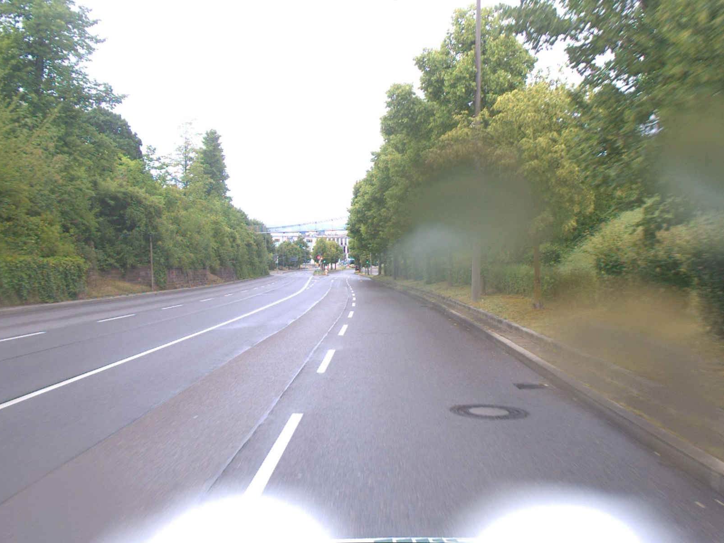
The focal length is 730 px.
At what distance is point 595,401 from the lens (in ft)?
27.0

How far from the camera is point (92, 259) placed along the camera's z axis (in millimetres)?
31892

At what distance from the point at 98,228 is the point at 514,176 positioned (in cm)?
2703

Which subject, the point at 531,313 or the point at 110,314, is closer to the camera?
the point at 531,313

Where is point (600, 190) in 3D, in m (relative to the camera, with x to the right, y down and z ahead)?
(2.88, -0.93, 8.70)

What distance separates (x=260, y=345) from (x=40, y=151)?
17.4 metres

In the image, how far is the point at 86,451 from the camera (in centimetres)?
615

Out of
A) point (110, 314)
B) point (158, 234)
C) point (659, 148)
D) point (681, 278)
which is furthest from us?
point (158, 234)

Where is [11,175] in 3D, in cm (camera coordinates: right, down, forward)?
(-1122, -294, 2393)

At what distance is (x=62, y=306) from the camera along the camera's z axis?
25.2 m

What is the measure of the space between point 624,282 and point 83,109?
86.4 feet

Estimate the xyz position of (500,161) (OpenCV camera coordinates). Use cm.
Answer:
(319, -242, 1672)

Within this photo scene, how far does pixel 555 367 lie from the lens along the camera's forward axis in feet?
33.9

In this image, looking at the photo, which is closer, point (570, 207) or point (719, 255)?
point (719, 255)

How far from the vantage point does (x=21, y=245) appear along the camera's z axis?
2457 cm

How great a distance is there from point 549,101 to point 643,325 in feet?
20.4

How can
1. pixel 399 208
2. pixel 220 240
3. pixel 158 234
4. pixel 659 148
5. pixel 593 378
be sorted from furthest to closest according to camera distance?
1. pixel 220 240
2. pixel 158 234
3. pixel 399 208
4. pixel 593 378
5. pixel 659 148

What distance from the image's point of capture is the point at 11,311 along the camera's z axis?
21.5 metres

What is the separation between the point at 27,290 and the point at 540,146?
17.1 m

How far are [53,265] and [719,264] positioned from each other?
74.4ft

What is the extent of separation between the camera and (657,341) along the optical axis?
34.5 feet

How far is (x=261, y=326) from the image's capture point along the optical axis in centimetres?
1889

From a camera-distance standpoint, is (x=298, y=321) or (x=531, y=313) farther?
(x=298, y=321)
